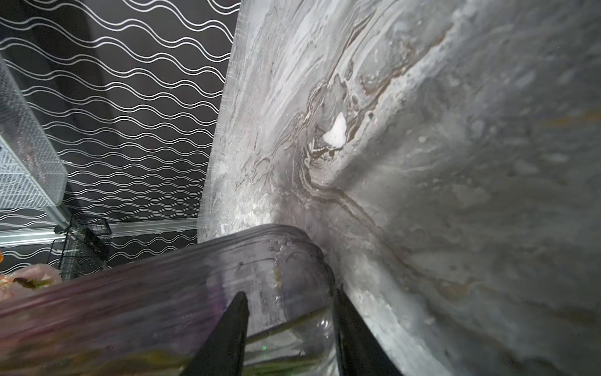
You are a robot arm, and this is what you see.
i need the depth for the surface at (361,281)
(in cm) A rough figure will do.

11 cm

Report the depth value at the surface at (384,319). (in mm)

101 mm

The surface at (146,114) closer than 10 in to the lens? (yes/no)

no

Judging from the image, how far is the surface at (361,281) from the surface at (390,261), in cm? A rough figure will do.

2 cm

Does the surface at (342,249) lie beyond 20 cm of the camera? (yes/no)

no

